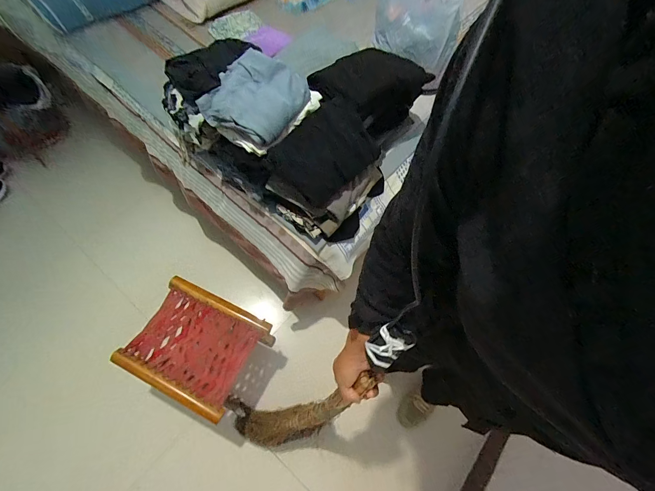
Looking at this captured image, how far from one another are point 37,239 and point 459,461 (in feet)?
6.696

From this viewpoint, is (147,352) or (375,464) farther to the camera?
(375,464)

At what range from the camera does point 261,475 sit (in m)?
1.014

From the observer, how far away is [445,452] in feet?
3.409

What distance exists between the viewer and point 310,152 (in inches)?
30.44

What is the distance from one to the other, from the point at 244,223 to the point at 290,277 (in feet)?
0.711

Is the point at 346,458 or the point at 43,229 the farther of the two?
the point at 43,229

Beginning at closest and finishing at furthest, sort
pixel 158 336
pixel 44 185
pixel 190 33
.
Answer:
1. pixel 158 336
2. pixel 190 33
3. pixel 44 185

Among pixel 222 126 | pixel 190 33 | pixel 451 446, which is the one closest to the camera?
pixel 222 126

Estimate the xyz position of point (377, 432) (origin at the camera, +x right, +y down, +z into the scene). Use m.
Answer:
(0.169, 0.639, 1.045)

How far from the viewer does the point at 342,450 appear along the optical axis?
40.18 inches

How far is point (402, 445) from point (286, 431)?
1.455 feet

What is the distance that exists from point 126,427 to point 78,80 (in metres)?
1.256

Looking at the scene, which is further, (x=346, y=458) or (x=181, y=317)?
(x=346, y=458)

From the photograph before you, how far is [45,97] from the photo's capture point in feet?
4.476

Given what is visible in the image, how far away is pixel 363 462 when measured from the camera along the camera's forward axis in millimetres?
1014

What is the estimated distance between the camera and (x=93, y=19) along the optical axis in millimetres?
1048

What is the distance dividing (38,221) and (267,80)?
4.854ft

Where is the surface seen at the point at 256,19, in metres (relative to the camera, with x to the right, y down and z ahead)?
(-0.269, -0.861, 1.168)

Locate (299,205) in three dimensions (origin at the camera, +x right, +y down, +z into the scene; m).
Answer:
(-0.070, -0.099, 0.758)

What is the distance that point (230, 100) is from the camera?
2.291ft

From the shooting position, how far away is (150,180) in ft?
4.733

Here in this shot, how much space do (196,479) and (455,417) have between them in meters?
0.890
